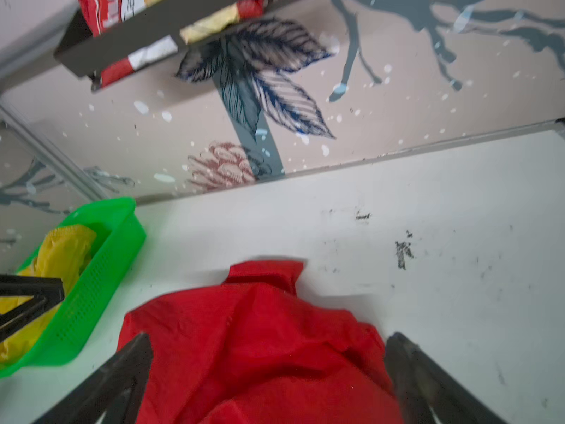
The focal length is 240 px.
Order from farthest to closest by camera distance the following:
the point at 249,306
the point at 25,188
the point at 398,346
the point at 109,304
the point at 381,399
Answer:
1. the point at 25,188
2. the point at 109,304
3. the point at 249,306
4. the point at 381,399
5. the point at 398,346

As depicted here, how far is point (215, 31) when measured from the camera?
29.5cm

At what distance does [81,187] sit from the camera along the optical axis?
28.50 inches

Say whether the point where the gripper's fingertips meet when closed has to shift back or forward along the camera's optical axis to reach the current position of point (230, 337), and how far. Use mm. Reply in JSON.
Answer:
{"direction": "forward", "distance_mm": 217}

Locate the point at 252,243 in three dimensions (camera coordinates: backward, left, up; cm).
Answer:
(-49.3, 6.4, -6.1)

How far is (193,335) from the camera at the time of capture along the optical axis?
12.19 inches

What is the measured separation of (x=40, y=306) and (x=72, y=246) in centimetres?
39.6

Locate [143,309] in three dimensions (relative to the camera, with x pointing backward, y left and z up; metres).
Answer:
(-0.333, 0.200, -0.131)

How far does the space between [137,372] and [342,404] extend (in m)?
0.25

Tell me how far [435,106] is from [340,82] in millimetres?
195

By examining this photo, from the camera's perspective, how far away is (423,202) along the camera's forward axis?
0.43 metres

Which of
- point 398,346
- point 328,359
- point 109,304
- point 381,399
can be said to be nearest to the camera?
point 398,346

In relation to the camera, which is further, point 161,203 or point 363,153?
point 161,203

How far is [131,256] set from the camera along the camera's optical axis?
1.857 ft

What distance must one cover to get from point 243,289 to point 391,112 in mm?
444

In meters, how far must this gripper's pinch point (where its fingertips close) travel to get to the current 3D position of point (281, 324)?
0.22

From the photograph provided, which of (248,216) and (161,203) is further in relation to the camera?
(161,203)

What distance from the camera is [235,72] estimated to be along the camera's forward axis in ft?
1.58

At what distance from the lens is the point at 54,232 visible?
548 mm

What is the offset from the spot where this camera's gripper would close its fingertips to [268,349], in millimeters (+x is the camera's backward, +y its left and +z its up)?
(-206, 12, -113)

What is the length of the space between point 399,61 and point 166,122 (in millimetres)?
522

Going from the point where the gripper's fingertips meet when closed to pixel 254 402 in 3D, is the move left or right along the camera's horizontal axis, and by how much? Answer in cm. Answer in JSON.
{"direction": "left", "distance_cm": 2.4}

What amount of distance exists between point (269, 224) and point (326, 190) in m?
0.14

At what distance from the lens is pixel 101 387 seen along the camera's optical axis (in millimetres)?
65

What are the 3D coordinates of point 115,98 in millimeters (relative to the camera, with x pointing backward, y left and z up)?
(-542, 399, 254)

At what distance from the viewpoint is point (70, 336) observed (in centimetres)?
42.6
